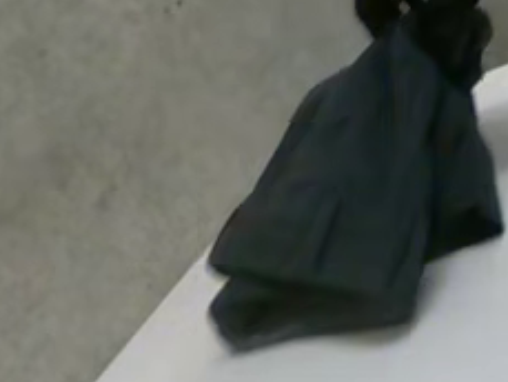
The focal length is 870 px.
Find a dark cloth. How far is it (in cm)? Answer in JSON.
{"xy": [376, 185], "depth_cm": 55.5}
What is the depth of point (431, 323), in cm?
50.7
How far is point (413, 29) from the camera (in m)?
0.615
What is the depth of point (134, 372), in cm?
70.7
